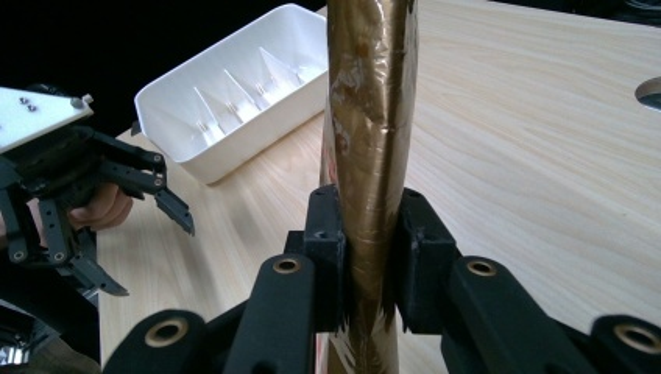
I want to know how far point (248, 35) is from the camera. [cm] 45.5 cm.
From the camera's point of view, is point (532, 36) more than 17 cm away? Yes.
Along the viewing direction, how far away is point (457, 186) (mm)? 282 mm.
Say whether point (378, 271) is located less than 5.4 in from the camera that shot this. Yes.
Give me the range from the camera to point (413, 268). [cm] 7.5 cm.
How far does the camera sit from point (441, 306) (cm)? 7.4 cm.
